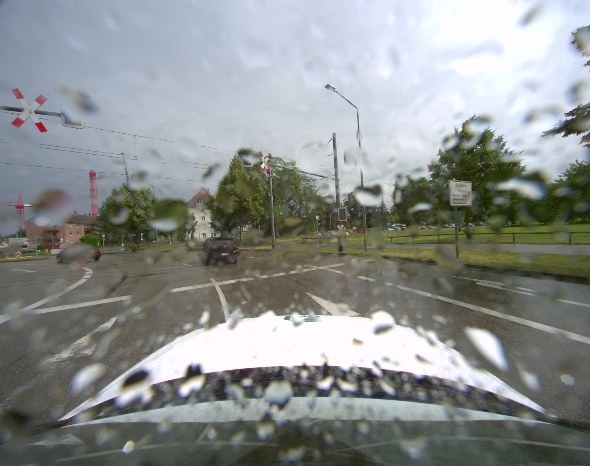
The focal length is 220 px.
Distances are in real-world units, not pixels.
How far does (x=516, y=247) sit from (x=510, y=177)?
7235mm

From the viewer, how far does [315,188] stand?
4510 cm

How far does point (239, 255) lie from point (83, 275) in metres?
7.08

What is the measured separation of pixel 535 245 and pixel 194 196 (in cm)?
7875

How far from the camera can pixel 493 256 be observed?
966cm

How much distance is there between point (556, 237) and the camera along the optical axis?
47.6ft

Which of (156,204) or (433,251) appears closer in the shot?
(433,251)

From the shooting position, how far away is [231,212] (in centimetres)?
2992

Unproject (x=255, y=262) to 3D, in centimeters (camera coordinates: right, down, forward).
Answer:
(-241, 170, 1216)

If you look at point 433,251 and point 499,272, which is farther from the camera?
point 433,251

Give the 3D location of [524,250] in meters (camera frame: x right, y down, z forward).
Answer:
(11.12, 0.90, 10.87)

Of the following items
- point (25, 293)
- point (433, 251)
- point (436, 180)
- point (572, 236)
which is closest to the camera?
point (25, 293)

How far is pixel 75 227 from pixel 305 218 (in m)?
84.7

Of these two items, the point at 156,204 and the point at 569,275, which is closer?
the point at 569,275

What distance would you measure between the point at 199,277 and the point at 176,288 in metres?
4.61

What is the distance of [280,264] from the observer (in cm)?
1119

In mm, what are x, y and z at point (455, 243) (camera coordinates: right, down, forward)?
(11634, 857, 16463)

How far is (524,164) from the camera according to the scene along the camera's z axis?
1518 centimetres

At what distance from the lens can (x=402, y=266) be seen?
28.5 ft

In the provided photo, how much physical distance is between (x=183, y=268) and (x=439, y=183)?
20.9m

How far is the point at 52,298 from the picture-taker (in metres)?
6.18

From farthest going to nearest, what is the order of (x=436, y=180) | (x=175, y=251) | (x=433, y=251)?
(x=175, y=251) > (x=436, y=180) > (x=433, y=251)

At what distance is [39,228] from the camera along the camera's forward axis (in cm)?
6903
